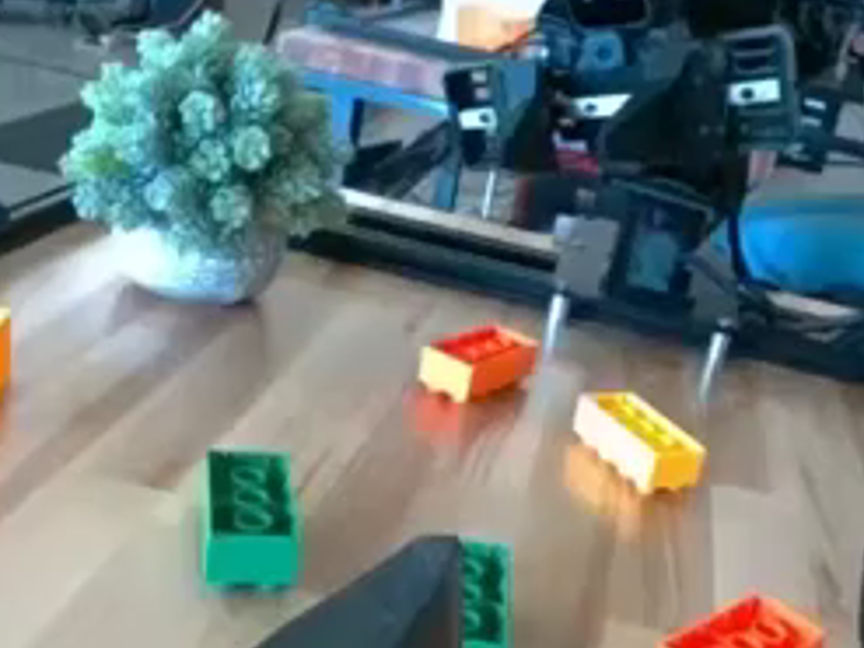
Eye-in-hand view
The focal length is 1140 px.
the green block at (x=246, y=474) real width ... 3 cm
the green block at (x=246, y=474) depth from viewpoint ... 43 cm
